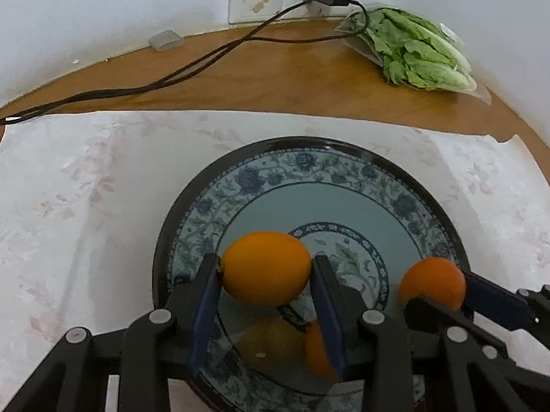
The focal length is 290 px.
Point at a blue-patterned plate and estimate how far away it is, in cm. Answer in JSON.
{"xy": [354, 208], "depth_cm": 17.2}
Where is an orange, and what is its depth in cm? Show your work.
Pixel: (266, 269)
Opposite edges: (221, 266), (310, 271)
Apparent span = sqrt((310 - 221)**2 + (271 - 266)**2) = 89 px
True span ~ 3.5 cm
Distance from the camera = focal length * true span / apparent span = 290 * 3.5 / 89 = 11.4 cm
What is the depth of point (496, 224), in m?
0.18
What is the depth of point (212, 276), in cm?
10.1
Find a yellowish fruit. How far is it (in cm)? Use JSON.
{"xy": [271, 343], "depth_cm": 11.6}
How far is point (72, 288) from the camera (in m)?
0.12
